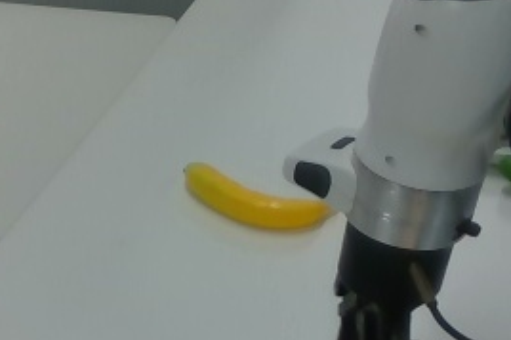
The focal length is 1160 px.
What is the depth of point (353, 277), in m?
0.803
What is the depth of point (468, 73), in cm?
68.2
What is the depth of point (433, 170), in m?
0.725
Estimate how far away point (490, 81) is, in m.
0.688
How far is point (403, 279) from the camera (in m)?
0.784
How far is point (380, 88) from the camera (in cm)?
71.8
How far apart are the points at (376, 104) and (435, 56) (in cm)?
5.7
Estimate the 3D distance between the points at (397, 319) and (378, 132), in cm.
14.1
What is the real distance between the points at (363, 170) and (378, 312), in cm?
11.4
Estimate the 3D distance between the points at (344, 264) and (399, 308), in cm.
4.9
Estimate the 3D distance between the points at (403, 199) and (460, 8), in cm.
12.9
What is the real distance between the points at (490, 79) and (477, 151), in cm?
5.6
